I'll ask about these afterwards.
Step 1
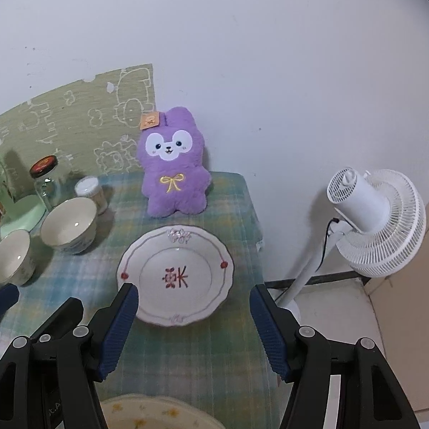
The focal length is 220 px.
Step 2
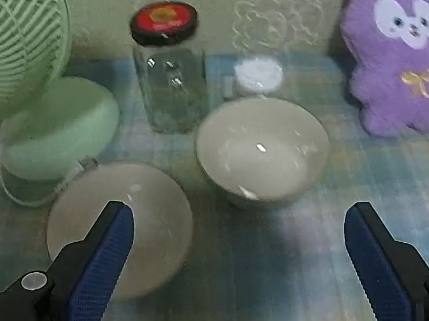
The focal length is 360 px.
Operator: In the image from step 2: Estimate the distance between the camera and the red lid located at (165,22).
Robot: 0.34 m
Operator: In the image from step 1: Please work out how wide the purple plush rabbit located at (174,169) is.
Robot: 0.12 m
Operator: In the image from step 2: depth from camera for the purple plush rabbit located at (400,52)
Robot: 0.38 m
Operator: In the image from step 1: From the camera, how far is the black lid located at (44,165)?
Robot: 0.37 m
